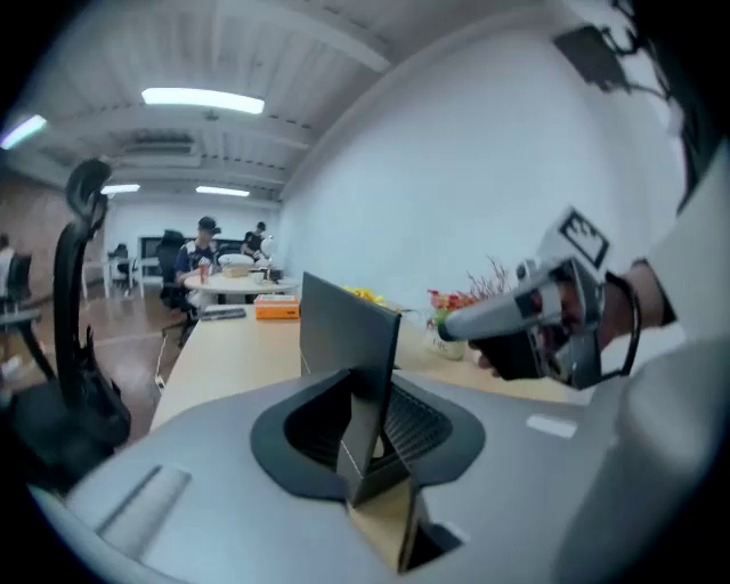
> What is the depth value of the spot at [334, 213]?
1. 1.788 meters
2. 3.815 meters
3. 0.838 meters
1
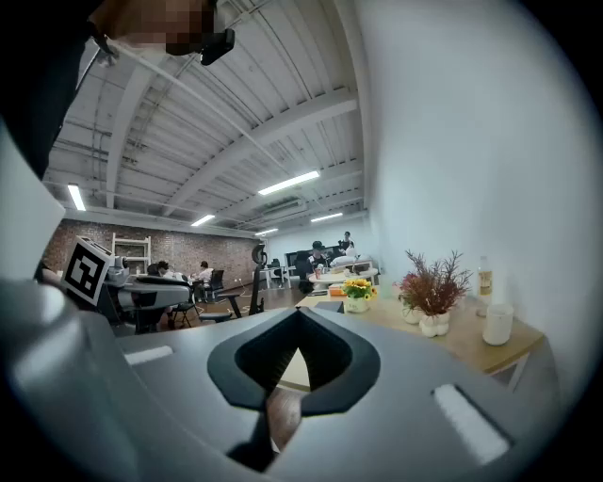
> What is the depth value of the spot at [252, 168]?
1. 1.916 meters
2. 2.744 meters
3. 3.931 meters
2
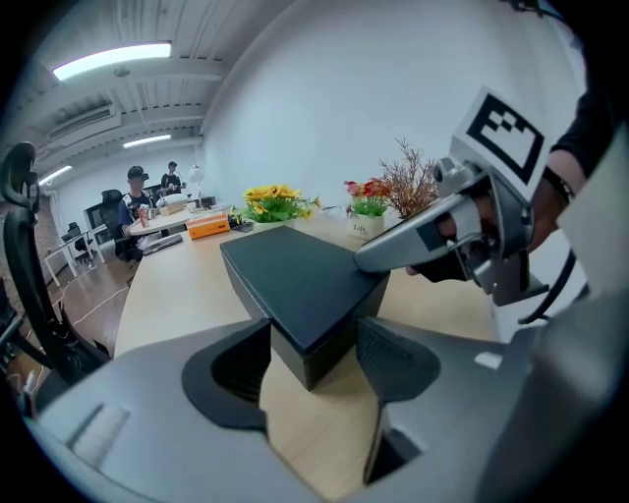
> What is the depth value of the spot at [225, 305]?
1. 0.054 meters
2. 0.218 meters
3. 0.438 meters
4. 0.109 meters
2
